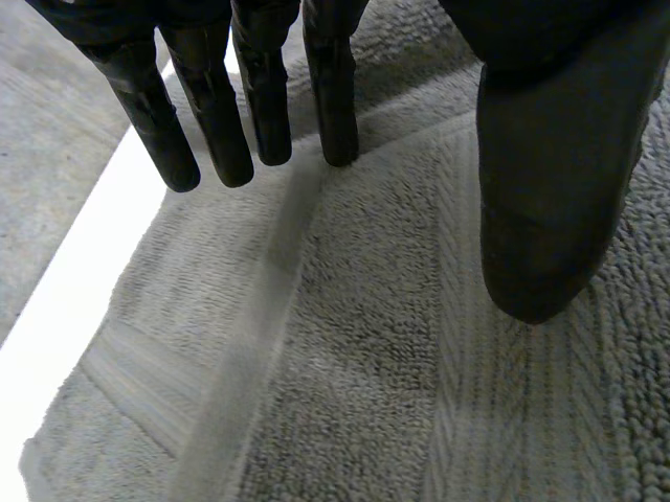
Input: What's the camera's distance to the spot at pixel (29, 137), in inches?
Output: 17.7 inches from the camera.
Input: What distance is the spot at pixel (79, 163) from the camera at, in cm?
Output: Looks like 48.4 centimeters.
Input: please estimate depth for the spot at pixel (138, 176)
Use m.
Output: Around 0.422 meters.
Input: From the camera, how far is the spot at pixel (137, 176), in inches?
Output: I'd say 16.6 inches.
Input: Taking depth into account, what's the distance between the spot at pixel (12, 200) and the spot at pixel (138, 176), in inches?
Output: The distance is about 5.9 inches.
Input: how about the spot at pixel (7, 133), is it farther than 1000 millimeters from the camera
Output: No.
